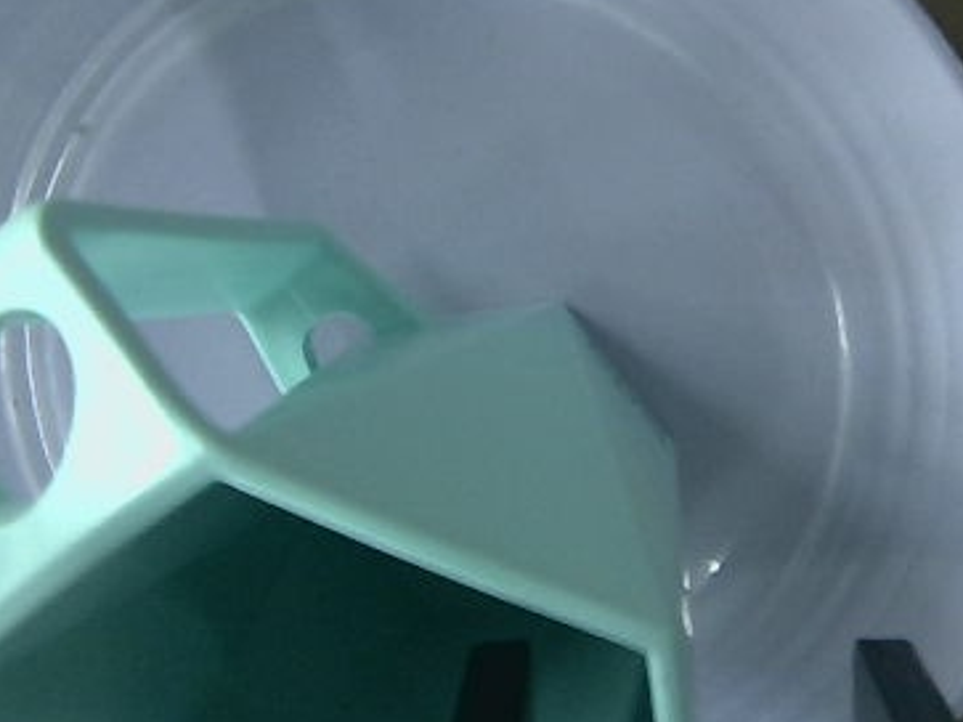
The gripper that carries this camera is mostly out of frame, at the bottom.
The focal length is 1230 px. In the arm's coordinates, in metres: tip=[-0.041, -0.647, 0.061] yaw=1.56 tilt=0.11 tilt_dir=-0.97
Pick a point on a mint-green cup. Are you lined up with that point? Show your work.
Mint-green cup: pixel (407, 510)
Spot straight below the gripper: (698, 536)
Gap right in the image ≈ -0.025 m
Gap up in the image ≈ 0.044 m
Image right, in the arm's axes = (cos(yaw), sin(yaw)) = (cos(1.56), sin(1.56)) = (0.011, 1.000)
Image up, in the arm's axes = (-sin(yaw), cos(yaw)) = (-1.000, 0.011)
Move = gap right × image right + gap up × image up = -0.025 × (0.011, 1.000) + 0.044 × (-1.000, 0.011) = (-0.044, -0.025) m
New position = tip + move = (-0.041, -0.647) + (-0.044, -0.025) = (-0.085, -0.672) m
Length of the move = √((-0.044)² + (-0.025)²) = 0.051 m
Lined up (within 0.02 m)? 0.051 ≥ 0.02, so no
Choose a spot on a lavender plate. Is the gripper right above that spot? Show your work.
Lavender plate: pixel (616, 33)
Spot straight below the gripper: (698, 536)
Gap right in the image ≈ -0.013 m
Gap up in the image ≈ 0.088 m
Image right, in the arm's axes = (cos(yaw), sin(yaw)) = (cos(1.56), sin(1.56)) = (0.011, 1.000)
Image up, in the arm's axes = (-sin(yaw), cos(yaw)) = (-1.000, 0.011)
Move = gap right × image right + gap up × image up = -0.013 × (0.011, 1.000) + 0.088 × (-1.000, 0.011) = (-0.088, -0.012) m
New position = tip + move = (-0.041, -0.647) + (-0.088, -0.012) = (-0.129, -0.659) m
Length of the move = √((-0.088)² + (-0.012)²) = 0.089 m
Lined up (within 0.02 m)? 0.089 ≥ 0.02, so no
